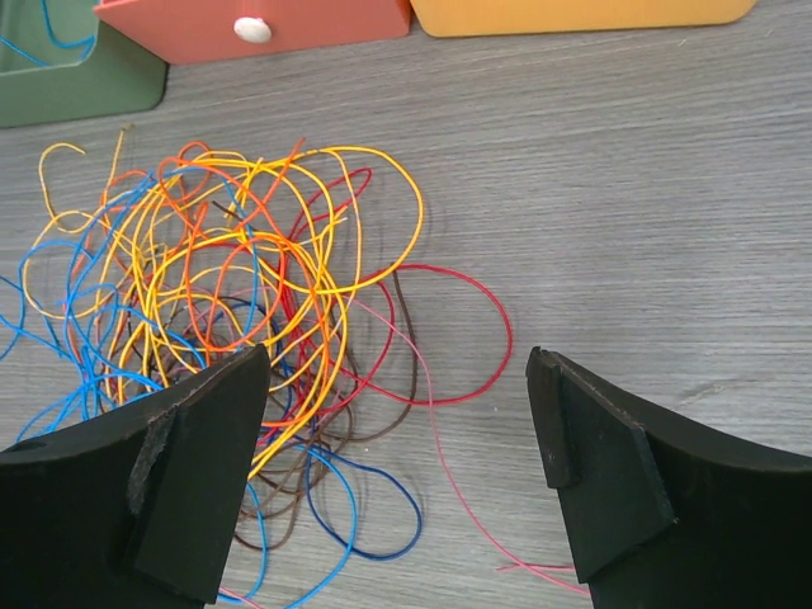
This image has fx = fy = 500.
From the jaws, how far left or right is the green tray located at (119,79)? 188 millimeters to the left
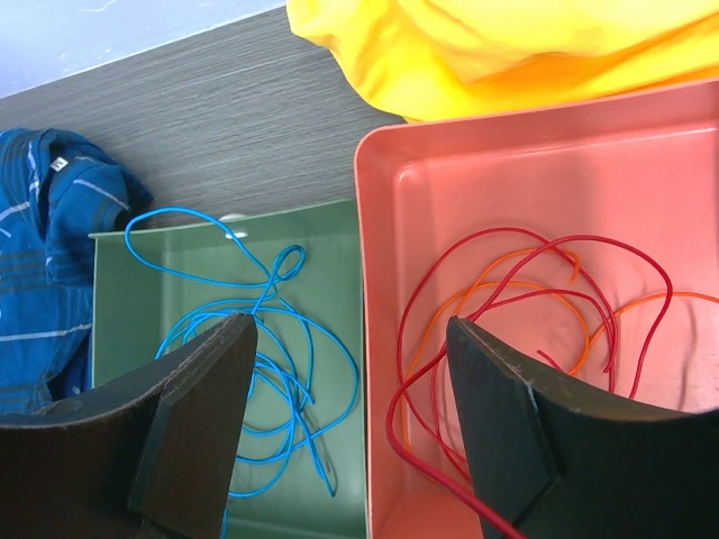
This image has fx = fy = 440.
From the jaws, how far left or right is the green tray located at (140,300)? 151 millimeters to the left
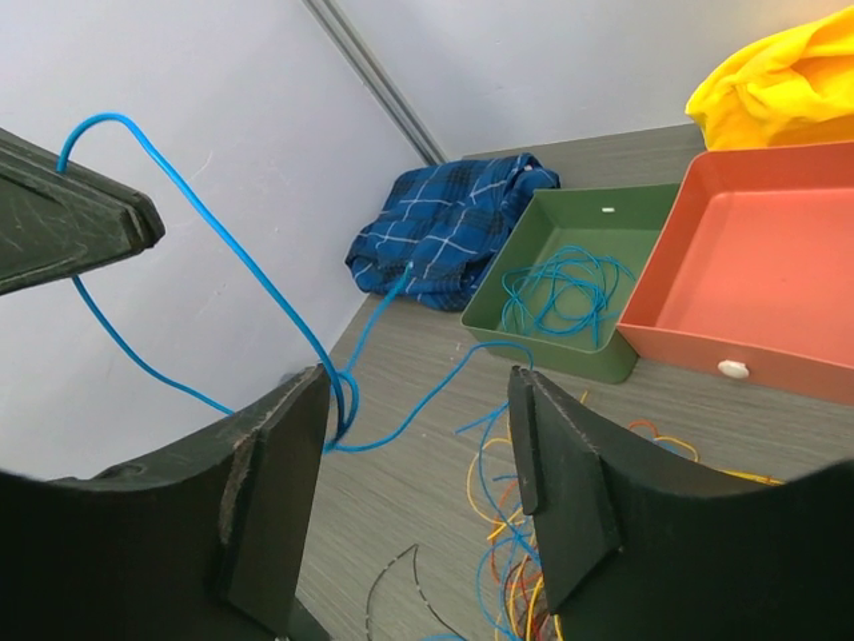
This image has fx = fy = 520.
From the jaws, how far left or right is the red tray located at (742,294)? 278 millimeters to the right
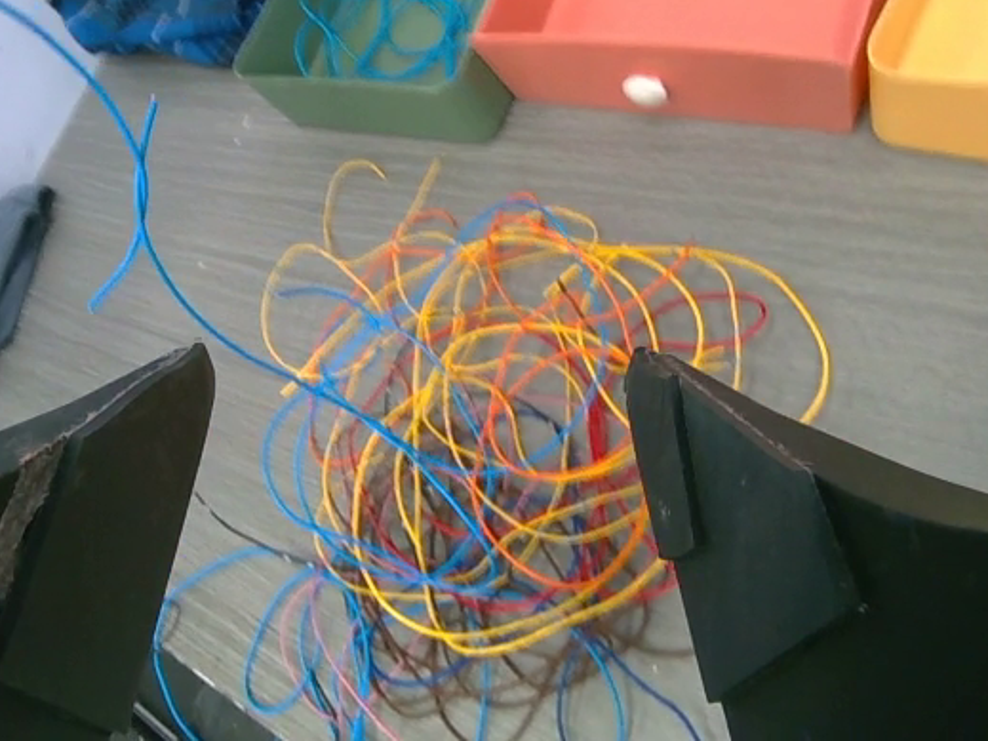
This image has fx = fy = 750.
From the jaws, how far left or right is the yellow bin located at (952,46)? 236 millimeters to the right
